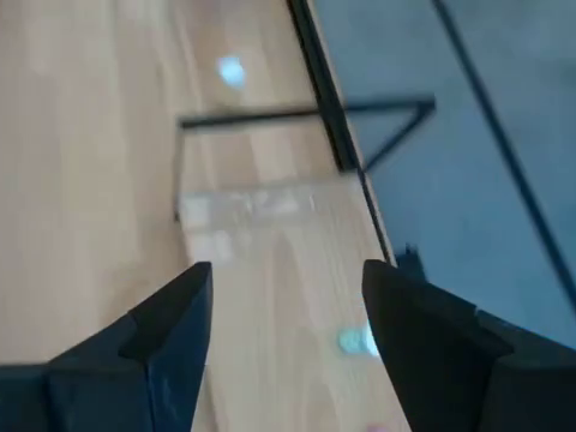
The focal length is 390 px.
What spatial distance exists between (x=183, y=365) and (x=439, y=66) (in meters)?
1.993

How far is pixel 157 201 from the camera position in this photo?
0.411 m

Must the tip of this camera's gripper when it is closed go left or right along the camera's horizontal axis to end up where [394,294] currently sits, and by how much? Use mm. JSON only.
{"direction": "right", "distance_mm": 24}

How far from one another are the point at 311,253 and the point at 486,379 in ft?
1.083

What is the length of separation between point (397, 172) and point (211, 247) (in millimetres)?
1306

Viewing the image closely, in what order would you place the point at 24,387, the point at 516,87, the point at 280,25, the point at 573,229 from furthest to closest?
the point at 516,87 → the point at 573,229 → the point at 280,25 → the point at 24,387

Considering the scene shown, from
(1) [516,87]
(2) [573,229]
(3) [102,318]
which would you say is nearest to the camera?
(3) [102,318]

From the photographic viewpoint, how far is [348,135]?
0.485 meters

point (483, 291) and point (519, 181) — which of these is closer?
point (483, 291)

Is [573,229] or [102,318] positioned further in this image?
[573,229]

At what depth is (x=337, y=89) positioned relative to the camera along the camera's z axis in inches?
20.07

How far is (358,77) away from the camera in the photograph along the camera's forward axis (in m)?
1.658

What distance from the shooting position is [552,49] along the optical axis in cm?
206.2

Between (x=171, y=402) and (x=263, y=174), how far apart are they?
39.6cm

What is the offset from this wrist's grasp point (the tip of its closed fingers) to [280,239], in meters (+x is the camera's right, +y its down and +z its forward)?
(-0.008, 0.005, 0.279)

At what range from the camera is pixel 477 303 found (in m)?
1.478

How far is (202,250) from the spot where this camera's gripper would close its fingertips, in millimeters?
267

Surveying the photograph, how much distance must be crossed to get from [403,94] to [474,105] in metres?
0.347

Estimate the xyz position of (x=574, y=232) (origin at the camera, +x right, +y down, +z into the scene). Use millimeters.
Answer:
(1167, 66, 1714)

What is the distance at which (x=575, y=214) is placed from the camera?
1.747 m

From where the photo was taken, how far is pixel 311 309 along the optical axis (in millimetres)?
375

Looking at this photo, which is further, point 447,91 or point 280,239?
point 447,91

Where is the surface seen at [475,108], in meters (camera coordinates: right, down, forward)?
(0.815, -0.470, 1.786)

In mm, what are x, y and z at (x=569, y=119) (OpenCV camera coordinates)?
(1295, -447, 1930)

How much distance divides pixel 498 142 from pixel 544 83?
48.6cm

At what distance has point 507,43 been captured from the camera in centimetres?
198.4

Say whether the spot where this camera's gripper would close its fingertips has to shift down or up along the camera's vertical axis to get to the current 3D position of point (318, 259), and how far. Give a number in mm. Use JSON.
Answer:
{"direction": "down", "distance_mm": 25}
